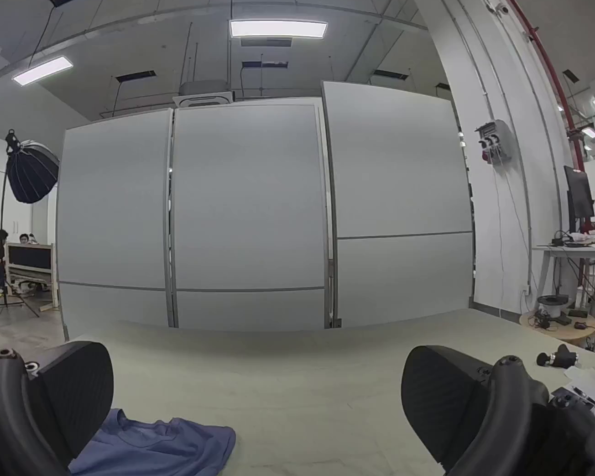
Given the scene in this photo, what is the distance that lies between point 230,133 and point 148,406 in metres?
1.540

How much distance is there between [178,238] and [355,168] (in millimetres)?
1230

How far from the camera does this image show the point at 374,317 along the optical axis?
1.665 metres

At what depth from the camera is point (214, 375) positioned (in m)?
0.733

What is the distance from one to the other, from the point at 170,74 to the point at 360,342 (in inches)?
300.06

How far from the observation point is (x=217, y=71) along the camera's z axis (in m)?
5.826

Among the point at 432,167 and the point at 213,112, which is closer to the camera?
the point at 213,112

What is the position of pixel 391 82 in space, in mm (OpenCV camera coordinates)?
(3075, -4684, 6803)

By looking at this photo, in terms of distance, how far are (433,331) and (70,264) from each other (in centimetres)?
228.3

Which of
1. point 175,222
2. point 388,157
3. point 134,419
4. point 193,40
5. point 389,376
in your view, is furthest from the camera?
point 193,40

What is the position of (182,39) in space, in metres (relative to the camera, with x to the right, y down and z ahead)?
(-2.490, -4.595, 4.365)

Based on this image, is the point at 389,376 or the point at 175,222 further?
the point at 175,222

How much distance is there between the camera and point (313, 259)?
1620 mm

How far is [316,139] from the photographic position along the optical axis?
163.1cm

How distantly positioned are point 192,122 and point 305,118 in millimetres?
762

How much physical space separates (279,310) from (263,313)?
0.350 feet

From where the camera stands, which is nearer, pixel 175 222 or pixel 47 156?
pixel 175 222

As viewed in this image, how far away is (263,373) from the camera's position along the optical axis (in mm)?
777

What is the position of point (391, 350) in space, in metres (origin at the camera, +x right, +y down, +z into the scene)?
(0.376, 0.436, 0.925)

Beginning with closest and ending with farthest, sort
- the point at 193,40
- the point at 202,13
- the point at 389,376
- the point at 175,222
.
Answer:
the point at 389,376 < the point at 175,222 < the point at 202,13 < the point at 193,40

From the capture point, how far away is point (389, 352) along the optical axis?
910 mm

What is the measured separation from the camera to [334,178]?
1.630 metres

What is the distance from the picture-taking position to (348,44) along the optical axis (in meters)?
5.280
